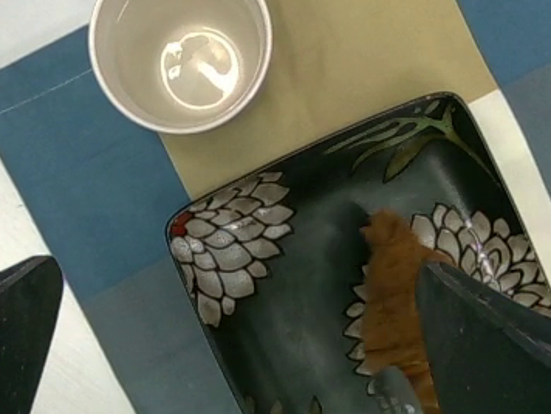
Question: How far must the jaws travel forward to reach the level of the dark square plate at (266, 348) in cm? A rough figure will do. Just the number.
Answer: 8

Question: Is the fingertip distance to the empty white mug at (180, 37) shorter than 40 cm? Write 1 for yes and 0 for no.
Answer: 1

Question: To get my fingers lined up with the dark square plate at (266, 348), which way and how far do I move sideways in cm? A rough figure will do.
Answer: right: 1

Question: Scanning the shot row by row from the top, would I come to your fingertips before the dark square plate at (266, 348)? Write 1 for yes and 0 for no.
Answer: 1

